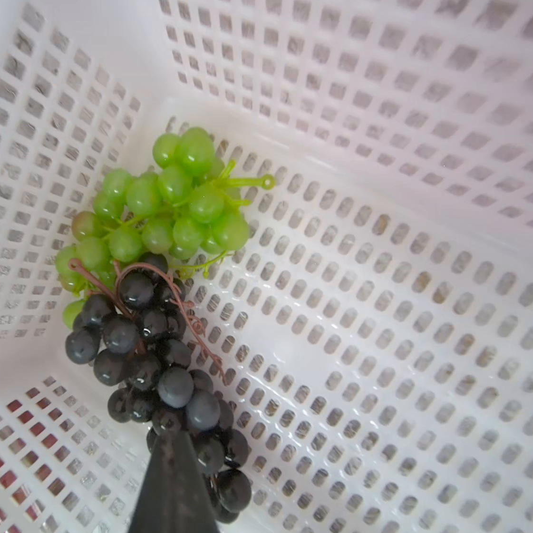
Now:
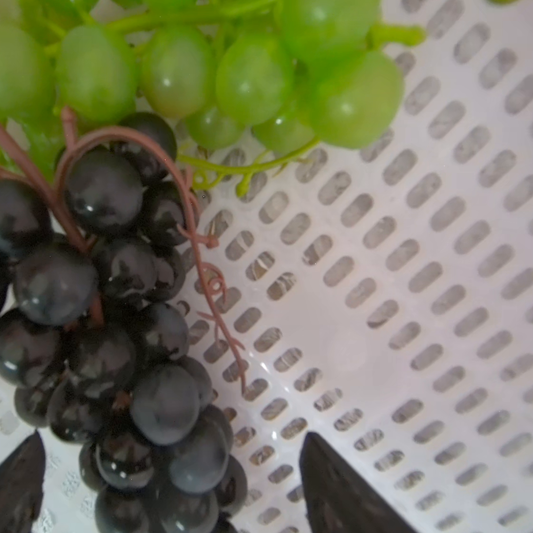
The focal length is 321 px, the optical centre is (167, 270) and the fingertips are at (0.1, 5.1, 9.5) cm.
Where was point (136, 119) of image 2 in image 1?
[146, 256]
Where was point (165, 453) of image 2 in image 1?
[183, 412]
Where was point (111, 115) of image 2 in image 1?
[133, 258]
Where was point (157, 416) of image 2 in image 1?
[169, 394]
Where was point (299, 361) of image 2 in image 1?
[263, 362]
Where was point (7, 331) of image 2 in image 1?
[101, 360]
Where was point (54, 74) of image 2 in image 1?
[108, 248]
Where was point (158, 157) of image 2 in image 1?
[155, 271]
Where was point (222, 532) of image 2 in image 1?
[234, 475]
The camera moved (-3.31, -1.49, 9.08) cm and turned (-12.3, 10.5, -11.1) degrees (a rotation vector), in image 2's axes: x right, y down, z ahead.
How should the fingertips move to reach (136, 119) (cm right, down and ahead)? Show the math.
Match in image 1: (146, 256)
Lens distortion: small, but non-square pixels can throw off triangulation
Depth by eye ~ 7.8 cm
Right of the camera ~ -0.8 cm
Down from the camera ~ -3.4 cm
Offset = (right, down, depth) - fingertips = (-0.8, -3.4, 7.8) - (0.1, 5.1, 9.5) = (-0.9, -8.5, -1.7) cm
Between the fingers? no
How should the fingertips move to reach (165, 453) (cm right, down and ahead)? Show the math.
Match in image 1: (183, 412)
Lens distortion: small
Without the rotation = (183, 412) rotated by (12.3, -10.5, 11.1) degrees = (105, 332)
Shift in y = 332 - 453 = -121 px
Pixels from centre = 332 - 270 = 62 px
Depth = (focal length * move down - pixels from centre * move ahead) / shift = (321 * (-1.49) - 62 * 9.08) / (-121) = (-478.29 - 562.96) / (-121) = -1041.25 / (-121) = 8.6 cm
Right of the camera ~ 0.0 cm
Down from the camera ~ 4.6 cm
Offset = (right, down, depth) - fingertips = (0.0, 4.6, 8.6) - (0.1, 5.1, 9.5) = (-0.1, -0.5, -0.9) cm
Between the fingers? yes
